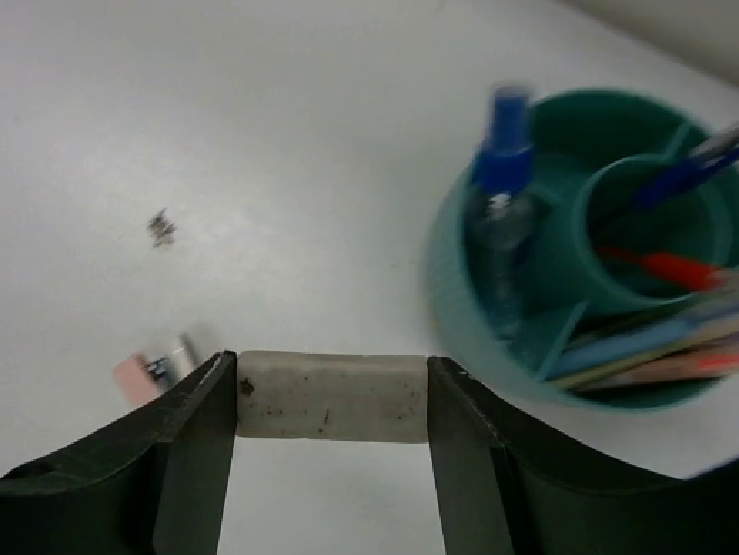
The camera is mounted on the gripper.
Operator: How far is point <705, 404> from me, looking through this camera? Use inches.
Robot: About 13.8 in from the camera.
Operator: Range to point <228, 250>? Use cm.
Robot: Approximately 32.7 cm.
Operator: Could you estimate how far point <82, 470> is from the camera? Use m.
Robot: Point <82, 470> sits about 0.071 m away.
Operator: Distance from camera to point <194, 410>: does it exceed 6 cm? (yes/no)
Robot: Yes
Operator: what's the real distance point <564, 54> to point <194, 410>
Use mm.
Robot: approx 365 mm
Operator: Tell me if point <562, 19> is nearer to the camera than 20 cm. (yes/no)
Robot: No
